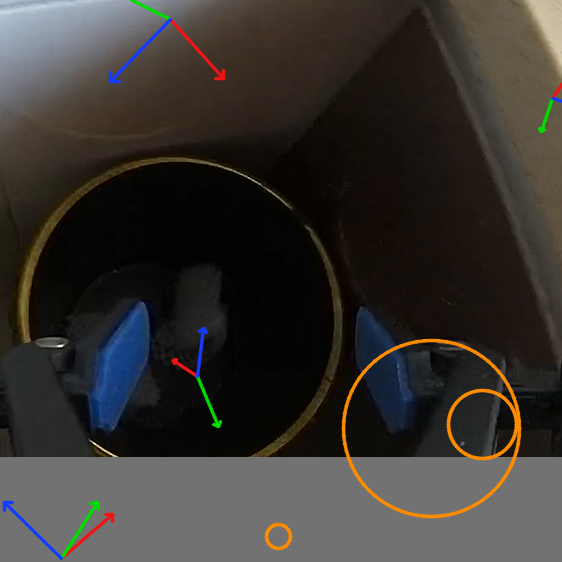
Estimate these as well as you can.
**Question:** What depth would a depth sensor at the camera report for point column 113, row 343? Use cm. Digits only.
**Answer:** 11.1

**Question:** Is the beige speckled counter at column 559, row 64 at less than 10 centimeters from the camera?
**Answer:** nope

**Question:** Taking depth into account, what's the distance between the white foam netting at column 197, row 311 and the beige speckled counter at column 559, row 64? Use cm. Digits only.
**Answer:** 43.9

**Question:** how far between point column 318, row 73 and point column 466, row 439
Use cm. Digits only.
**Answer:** 32.7

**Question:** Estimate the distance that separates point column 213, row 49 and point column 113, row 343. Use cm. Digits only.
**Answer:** 23.3

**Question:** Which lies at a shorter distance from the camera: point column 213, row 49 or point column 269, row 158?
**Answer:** point column 213, row 49

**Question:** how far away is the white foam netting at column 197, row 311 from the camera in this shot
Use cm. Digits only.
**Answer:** 58.1

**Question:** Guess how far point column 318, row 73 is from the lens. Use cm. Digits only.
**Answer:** 37.7

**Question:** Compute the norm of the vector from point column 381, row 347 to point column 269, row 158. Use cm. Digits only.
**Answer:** 39.6

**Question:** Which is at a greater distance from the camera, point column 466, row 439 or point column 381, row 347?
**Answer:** point column 381, row 347

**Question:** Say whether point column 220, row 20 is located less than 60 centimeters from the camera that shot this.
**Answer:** yep

